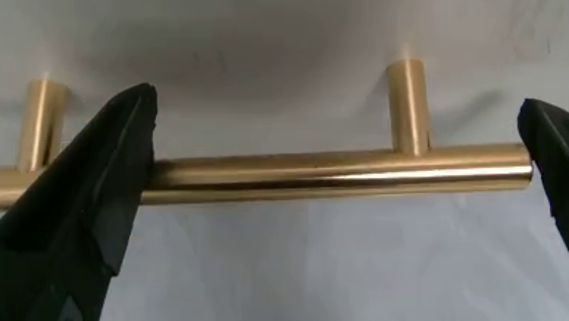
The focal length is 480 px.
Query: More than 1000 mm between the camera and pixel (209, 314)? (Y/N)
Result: N.
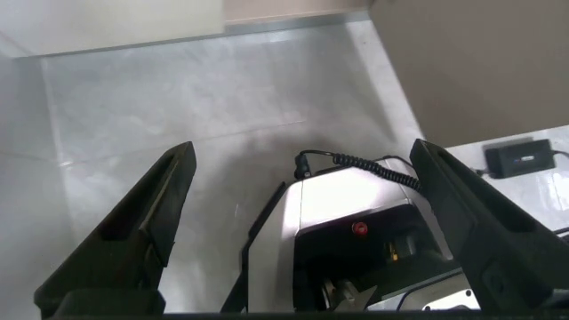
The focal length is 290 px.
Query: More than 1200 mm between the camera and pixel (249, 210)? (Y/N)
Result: N.
